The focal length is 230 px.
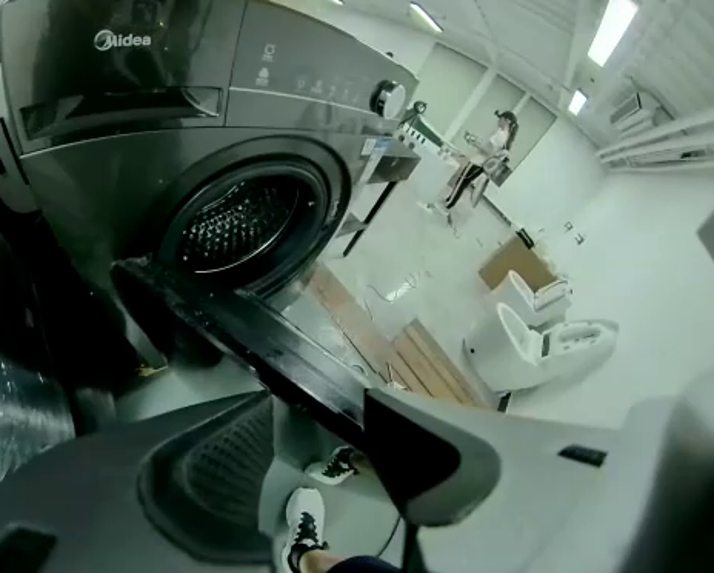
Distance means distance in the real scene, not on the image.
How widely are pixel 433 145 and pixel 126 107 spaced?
3.628 metres

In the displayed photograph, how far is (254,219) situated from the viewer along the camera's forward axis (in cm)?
57.2

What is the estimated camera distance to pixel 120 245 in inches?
7.57

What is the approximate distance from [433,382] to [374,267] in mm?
924

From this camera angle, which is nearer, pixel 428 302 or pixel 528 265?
pixel 428 302

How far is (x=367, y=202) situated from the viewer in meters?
2.276

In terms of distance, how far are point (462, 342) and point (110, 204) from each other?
6.876 feet

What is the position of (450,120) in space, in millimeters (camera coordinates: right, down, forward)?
(2163, -3558, 4372)

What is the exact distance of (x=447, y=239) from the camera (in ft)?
9.183

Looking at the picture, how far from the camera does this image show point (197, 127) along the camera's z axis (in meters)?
0.170

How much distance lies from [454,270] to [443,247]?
0.332 m

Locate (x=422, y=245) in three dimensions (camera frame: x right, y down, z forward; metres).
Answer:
(0.683, -0.417, 2.391)

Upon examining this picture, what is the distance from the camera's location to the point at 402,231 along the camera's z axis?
233.9 centimetres

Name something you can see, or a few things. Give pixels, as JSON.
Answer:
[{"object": "dark grey washing machine", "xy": [128, 91]}]

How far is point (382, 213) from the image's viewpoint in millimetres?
2348

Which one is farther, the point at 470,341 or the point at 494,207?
the point at 494,207

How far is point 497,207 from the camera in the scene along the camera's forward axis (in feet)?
16.136

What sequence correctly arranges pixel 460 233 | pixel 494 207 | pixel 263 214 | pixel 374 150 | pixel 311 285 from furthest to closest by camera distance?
pixel 494 207, pixel 460 233, pixel 311 285, pixel 263 214, pixel 374 150
